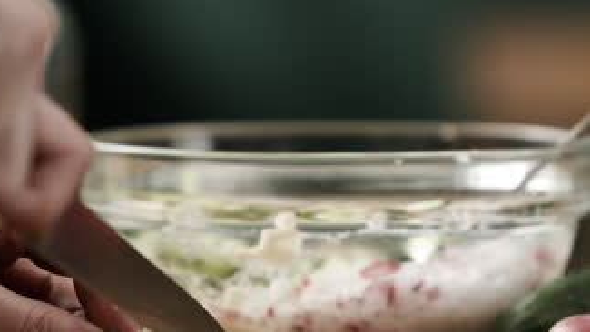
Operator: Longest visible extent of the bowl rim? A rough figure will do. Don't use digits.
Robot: Nine inches
